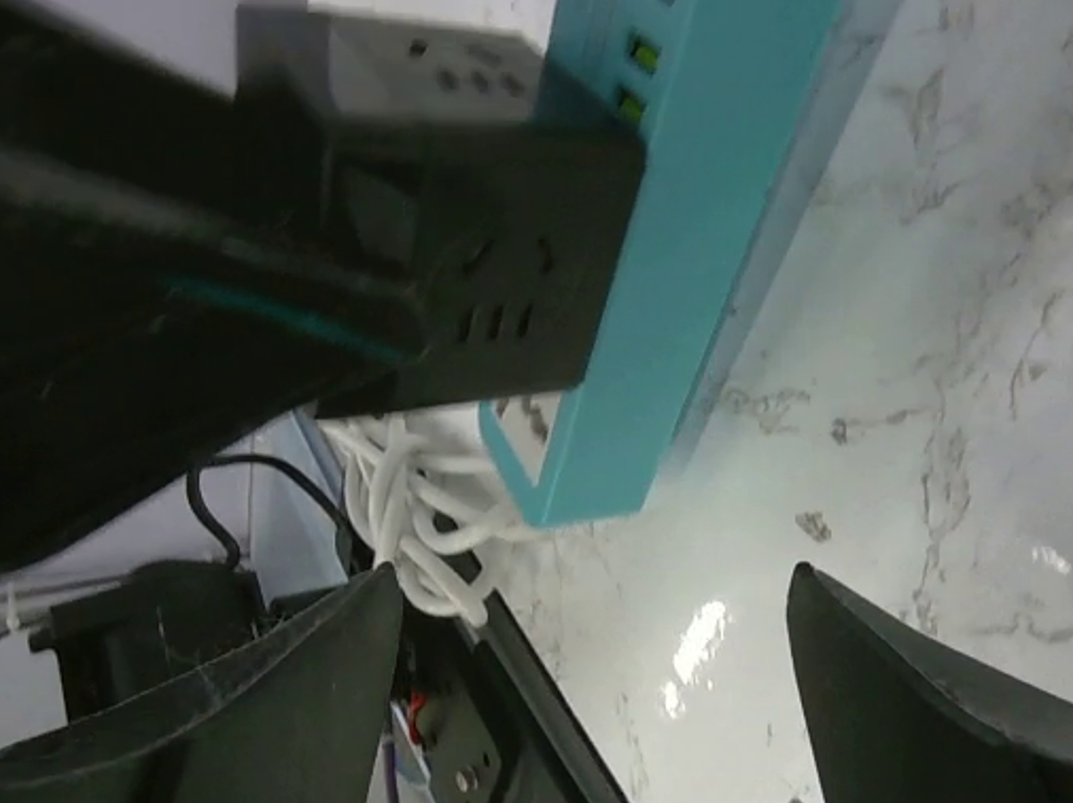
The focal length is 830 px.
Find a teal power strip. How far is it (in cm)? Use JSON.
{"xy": [736, 62], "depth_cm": 14.4}
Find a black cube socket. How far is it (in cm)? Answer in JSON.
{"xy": [440, 151], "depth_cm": 13.0}
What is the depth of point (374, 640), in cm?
13.4
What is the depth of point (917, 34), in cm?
16.4
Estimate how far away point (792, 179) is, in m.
0.194
